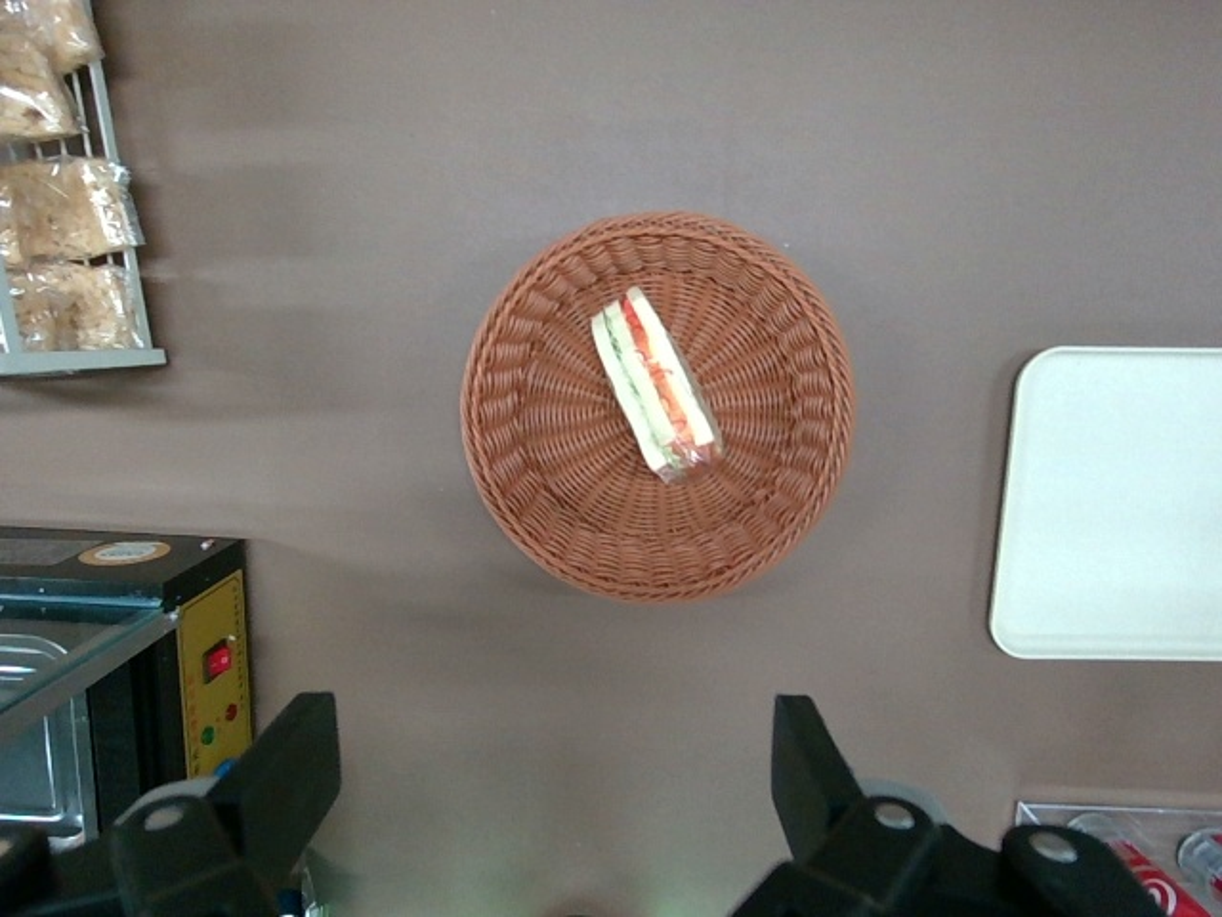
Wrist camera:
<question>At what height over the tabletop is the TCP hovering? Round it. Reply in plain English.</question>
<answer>The tips are 46 cm up.</answer>
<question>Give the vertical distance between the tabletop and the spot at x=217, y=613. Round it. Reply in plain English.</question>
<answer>Its height is 6 cm.</answer>
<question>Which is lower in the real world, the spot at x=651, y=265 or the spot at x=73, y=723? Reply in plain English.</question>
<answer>It's the spot at x=651, y=265.</answer>
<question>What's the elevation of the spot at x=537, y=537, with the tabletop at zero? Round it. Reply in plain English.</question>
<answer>It's 4 cm up.</answer>
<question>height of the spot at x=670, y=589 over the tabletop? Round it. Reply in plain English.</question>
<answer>Its height is 5 cm.</answer>
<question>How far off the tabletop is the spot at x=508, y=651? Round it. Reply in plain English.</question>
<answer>Its height is 0 cm.</answer>
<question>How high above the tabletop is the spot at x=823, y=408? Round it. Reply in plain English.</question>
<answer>It's 4 cm up.</answer>
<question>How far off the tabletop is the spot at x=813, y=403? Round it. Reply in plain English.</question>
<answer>Its height is 4 cm.</answer>
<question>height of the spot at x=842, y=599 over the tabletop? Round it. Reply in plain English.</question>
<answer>It's 0 cm up.</answer>
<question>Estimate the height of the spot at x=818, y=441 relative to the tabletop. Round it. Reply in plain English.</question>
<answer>Its height is 4 cm.</answer>
